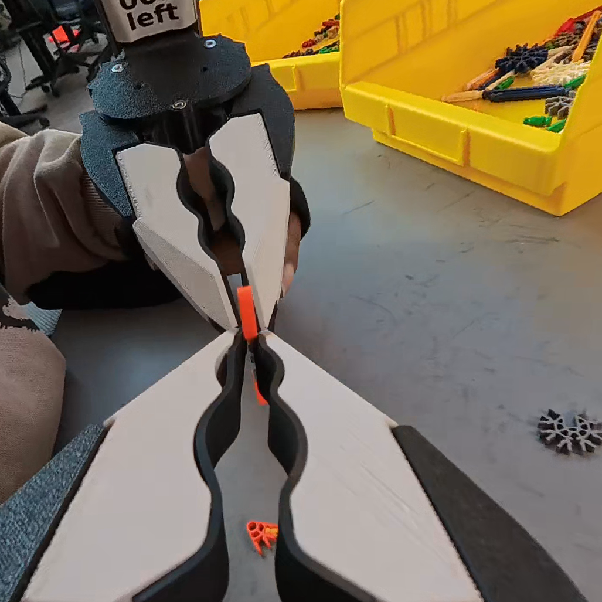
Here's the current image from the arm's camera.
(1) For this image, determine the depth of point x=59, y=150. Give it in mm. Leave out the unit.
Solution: 340
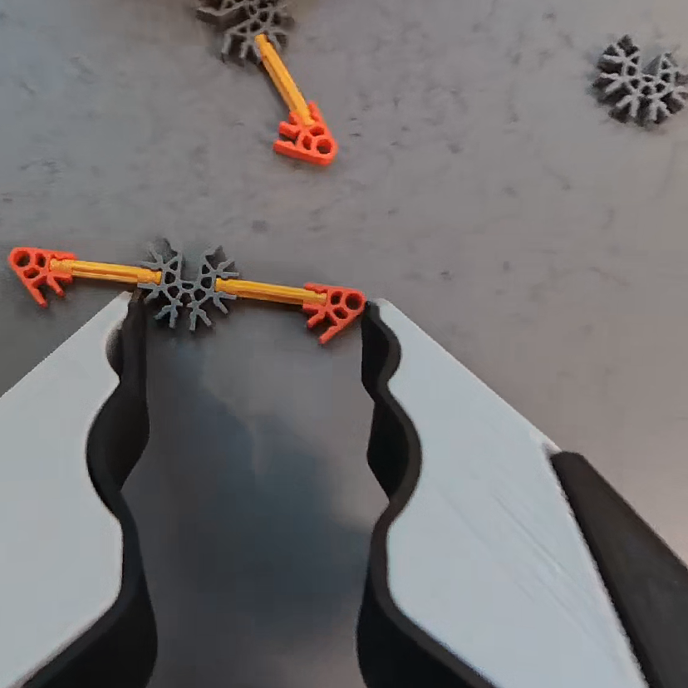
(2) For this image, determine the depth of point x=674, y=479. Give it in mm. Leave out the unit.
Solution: 163
